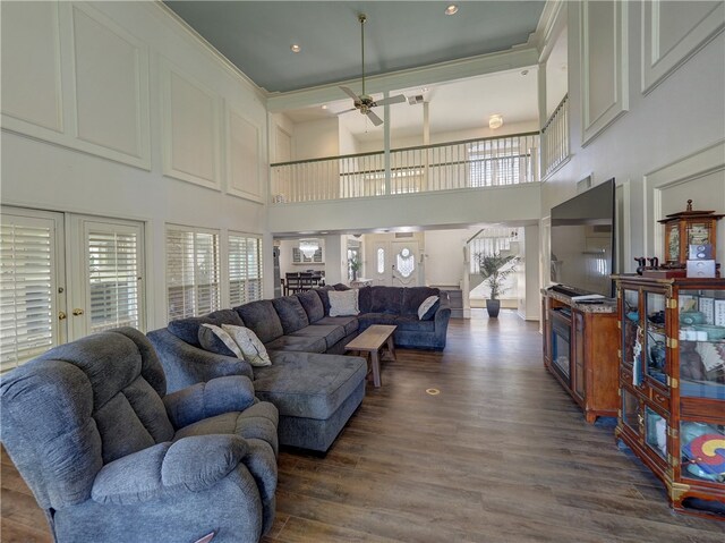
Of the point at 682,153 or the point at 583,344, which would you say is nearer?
the point at 682,153

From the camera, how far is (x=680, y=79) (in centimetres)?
203

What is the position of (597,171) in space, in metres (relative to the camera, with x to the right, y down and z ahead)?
(2.43, -1.03, 3.24)

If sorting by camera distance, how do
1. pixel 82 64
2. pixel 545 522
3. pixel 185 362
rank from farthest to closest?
pixel 82 64
pixel 185 362
pixel 545 522

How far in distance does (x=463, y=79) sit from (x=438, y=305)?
13.6ft

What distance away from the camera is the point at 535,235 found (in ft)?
23.4

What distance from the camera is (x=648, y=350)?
2096mm

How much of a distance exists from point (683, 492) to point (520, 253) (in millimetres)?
7765

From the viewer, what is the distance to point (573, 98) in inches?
150

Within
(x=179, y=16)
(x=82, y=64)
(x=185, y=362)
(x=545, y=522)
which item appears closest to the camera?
(x=545, y=522)

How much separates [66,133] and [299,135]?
6289 millimetres

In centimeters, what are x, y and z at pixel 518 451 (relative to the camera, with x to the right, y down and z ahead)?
(116, 135, 234)

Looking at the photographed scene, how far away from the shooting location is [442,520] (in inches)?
68.1

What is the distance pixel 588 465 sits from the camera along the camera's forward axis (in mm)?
2172

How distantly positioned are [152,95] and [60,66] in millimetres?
1094

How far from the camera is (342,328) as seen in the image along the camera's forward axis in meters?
4.73

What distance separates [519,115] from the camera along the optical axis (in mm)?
8375

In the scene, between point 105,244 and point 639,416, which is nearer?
point 639,416

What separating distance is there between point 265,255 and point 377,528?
5739 millimetres

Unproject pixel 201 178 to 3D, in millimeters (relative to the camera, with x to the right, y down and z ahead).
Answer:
(-2546, -1465, 4930)

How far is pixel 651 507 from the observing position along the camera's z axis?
1802mm

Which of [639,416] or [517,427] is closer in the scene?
[639,416]

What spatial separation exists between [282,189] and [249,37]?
2.86 meters
